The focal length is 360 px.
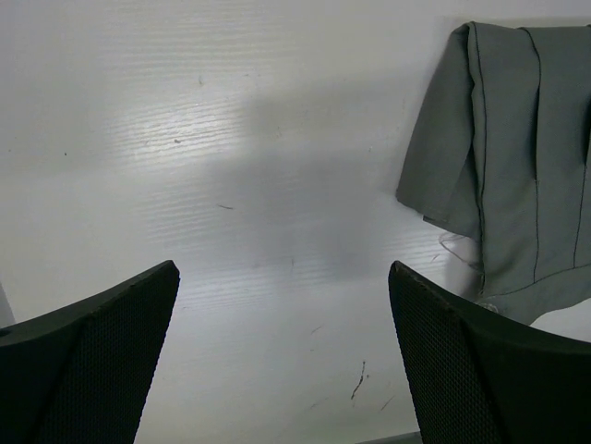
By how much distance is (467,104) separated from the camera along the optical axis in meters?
0.257

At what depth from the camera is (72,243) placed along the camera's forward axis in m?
0.266

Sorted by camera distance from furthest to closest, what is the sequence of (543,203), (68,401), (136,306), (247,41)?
(543,203) > (247,41) > (136,306) > (68,401)

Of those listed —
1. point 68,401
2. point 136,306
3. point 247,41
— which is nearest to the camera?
point 68,401

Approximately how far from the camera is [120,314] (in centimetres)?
10.0

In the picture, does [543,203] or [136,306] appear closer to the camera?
[136,306]

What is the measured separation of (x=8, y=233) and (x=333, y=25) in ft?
0.900

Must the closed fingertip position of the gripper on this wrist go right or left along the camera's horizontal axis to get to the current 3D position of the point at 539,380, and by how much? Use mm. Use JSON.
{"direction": "right", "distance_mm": 44}

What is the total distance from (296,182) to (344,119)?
0.057m

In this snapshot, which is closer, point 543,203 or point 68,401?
point 68,401

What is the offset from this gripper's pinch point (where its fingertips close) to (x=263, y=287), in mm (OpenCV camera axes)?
(-19, 33, 141)

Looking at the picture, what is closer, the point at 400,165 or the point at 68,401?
the point at 68,401

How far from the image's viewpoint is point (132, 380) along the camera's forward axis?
0.351 feet

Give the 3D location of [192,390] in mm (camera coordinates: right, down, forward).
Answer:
(-88, 141, 308)

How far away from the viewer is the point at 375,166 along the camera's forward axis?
275 mm

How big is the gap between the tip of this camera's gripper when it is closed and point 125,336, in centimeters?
6.5

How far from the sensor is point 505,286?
0.290 metres

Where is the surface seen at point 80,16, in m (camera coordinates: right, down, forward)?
(-0.138, -0.134, 0.230)

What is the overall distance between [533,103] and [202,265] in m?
0.270

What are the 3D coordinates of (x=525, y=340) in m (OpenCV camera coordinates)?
(0.044, 0.022, 0.069)

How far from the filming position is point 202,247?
27.7 cm

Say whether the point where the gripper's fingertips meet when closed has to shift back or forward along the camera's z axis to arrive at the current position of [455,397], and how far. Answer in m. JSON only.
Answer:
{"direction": "back", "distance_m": 0.065}

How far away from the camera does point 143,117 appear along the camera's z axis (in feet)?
0.818

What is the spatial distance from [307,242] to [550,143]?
192 mm

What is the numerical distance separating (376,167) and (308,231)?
71mm

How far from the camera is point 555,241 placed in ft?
0.942

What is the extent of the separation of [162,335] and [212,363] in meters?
0.190
